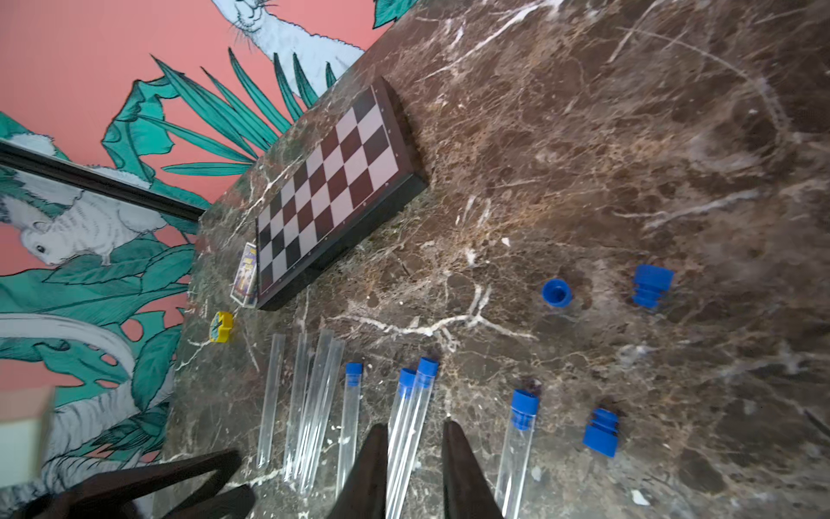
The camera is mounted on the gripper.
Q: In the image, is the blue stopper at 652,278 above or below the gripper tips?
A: Above.
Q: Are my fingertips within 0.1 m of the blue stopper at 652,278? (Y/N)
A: N.
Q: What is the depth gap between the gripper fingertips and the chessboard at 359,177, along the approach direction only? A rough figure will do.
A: 26 cm.
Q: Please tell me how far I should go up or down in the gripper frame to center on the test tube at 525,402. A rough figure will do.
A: Down: 7 cm.
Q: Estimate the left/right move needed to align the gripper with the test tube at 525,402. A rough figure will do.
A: Right: 7 cm.
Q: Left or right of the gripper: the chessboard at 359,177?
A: Left.
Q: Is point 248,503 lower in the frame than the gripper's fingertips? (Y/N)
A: Y.
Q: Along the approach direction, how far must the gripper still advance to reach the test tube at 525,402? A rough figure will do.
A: 7 cm.
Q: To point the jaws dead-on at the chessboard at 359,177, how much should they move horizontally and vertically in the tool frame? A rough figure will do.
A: Left: 6 cm and up: 3 cm.
